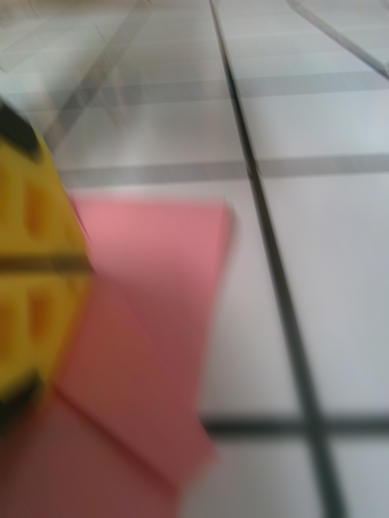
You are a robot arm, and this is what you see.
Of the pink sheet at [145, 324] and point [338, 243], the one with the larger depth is point [338, 243].
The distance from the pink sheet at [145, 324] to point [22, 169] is 0.043 m.
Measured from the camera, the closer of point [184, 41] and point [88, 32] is point [184, 41].
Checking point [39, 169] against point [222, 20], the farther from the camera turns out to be point [222, 20].
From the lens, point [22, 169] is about 0.058 m away.
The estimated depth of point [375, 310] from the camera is 0.082 m.
